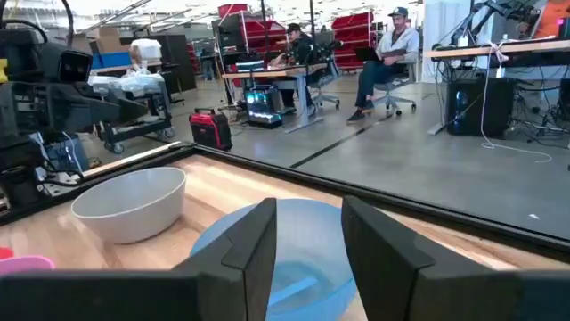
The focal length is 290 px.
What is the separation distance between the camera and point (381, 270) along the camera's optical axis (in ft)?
0.238

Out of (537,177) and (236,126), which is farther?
(236,126)

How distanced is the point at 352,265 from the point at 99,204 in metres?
0.517

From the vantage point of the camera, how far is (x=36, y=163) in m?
0.569

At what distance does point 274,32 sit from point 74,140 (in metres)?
3.030

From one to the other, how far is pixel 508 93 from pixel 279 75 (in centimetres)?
214.9

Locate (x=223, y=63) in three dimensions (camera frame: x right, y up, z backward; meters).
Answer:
(-0.817, 1.275, -3.803)

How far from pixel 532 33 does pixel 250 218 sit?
3.228 m

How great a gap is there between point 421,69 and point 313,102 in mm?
1749

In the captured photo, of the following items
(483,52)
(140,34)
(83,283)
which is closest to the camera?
(83,283)

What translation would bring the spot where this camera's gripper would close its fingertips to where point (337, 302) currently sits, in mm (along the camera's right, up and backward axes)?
(33, -100, -128)

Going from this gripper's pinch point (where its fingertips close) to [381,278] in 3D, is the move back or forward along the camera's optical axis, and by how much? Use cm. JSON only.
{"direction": "back", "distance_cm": 3.6}

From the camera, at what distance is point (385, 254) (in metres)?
0.071

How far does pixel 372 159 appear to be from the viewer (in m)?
2.448

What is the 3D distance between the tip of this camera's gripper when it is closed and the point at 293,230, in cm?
30.1

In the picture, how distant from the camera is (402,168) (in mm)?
2219

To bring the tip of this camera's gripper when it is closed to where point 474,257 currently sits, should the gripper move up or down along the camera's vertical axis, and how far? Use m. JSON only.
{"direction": "down", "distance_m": 0.090}

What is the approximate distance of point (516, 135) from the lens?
254.9 centimetres

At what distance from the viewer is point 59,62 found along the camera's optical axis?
0.383 meters

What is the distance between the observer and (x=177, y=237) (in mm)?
429

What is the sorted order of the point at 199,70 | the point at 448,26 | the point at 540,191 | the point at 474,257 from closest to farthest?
the point at 474,257
the point at 540,191
the point at 448,26
the point at 199,70

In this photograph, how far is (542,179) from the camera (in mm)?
1821

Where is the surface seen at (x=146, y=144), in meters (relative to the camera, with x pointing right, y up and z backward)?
(-1.648, 0.190, -3.411)

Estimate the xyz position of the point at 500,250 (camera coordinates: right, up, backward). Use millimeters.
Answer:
(245, -103, -323)

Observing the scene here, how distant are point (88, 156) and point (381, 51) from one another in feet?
12.143

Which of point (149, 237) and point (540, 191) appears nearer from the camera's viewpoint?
point (149, 237)
